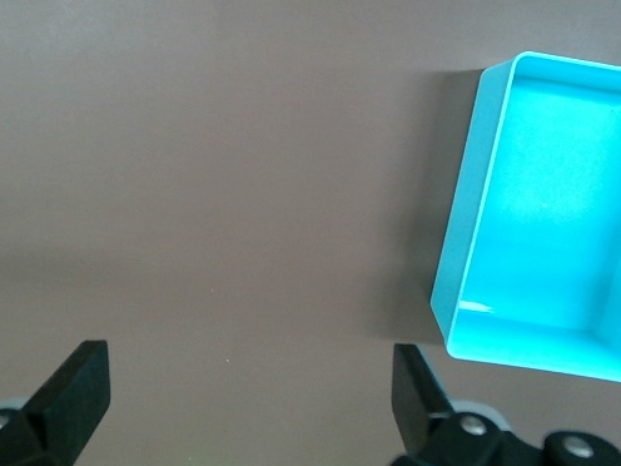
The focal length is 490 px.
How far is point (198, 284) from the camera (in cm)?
60.3
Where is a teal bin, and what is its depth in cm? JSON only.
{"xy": [561, 271], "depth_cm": 59.4}
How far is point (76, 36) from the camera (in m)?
0.551
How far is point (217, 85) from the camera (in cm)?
56.0
